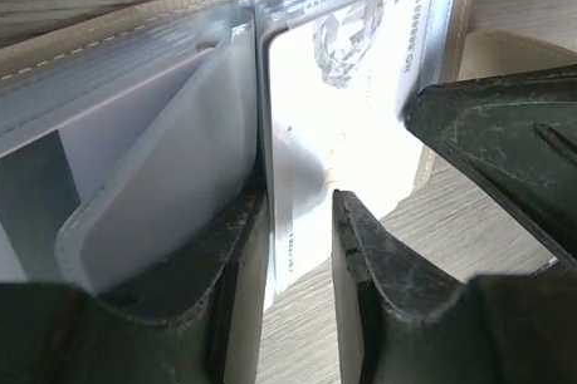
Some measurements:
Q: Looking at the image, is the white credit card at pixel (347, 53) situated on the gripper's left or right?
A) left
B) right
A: B
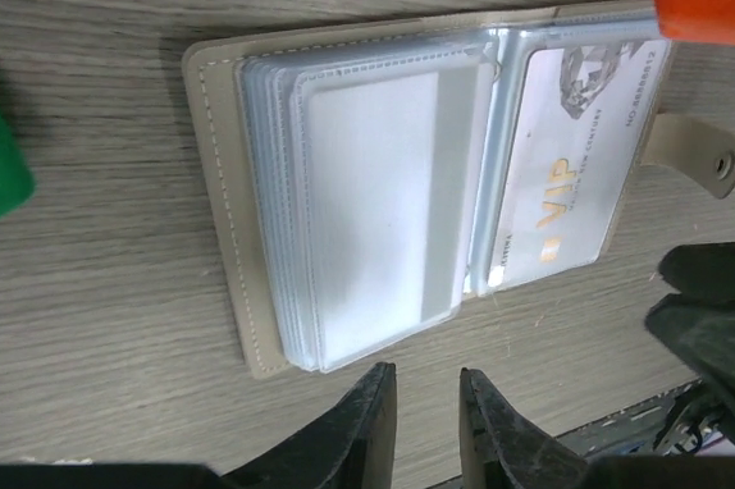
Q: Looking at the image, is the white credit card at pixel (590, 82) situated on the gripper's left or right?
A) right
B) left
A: A
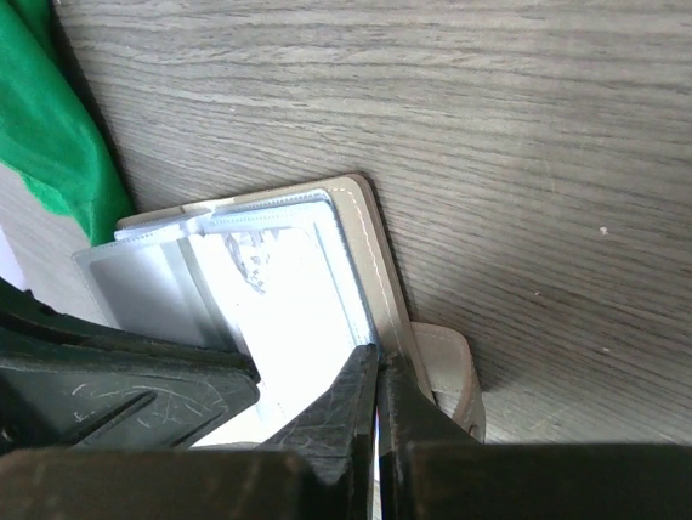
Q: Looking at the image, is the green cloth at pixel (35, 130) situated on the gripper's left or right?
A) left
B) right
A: A
